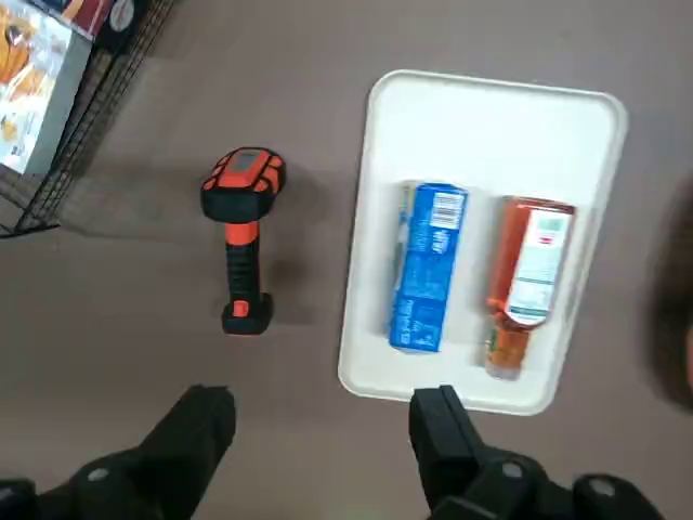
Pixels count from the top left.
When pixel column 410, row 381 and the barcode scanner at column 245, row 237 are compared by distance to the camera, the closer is the barcode scanner at column 245, row 237.
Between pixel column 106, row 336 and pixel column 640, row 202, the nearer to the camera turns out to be pixel column 640, row 202.
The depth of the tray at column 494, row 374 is 47 centimeters.
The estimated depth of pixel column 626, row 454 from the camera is 53 centimeters.
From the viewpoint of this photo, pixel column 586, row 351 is 50 centimeters away.
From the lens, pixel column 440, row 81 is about 44 centimeters away.
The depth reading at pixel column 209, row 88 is 45 centimeters.
